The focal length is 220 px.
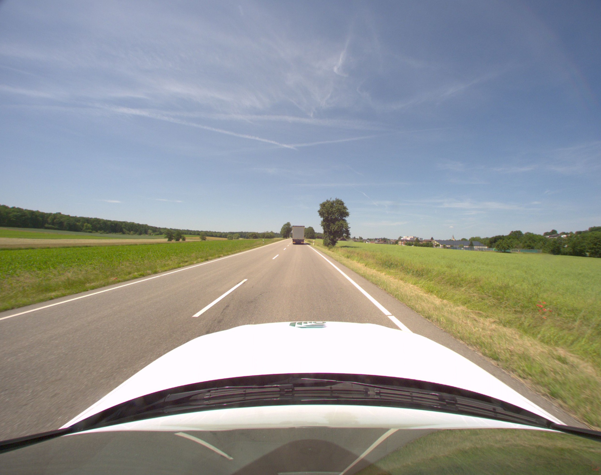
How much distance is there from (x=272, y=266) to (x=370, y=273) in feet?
17.5

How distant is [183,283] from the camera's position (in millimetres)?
7667

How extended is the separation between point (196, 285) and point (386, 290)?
234 inches

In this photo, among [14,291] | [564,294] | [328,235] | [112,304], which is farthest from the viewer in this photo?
[328,235]

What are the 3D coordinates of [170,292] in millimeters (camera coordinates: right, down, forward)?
(-3892, 1617, 6538)

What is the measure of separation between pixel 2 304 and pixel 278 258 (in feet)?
42.2

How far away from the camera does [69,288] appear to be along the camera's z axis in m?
8.00

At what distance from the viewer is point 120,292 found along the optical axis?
667cm

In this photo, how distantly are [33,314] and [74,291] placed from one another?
209 centimetres

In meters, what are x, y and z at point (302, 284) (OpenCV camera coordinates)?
(-0.08, 1.56, 7.33)

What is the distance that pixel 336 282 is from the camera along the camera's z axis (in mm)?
7538

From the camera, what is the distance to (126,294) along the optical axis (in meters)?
6.31

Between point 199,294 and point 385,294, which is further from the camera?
point 199,294

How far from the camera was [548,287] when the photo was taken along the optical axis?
846cm

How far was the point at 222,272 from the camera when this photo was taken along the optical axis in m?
10.1

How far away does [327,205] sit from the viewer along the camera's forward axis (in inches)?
1739

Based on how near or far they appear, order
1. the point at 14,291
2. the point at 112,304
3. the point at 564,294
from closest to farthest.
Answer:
1. the point at 112,304
2. the point at 14,291
3. the point at 564,294

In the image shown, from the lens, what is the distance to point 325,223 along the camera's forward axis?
4229 centimetres

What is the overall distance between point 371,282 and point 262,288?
356cm

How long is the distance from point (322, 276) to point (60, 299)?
7714mm

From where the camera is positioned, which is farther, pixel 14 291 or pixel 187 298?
pixel 14 291

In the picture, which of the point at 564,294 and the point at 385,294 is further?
the point at 564,294

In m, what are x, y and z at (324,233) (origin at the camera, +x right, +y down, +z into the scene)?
(4.09, -0.49, 45.97)
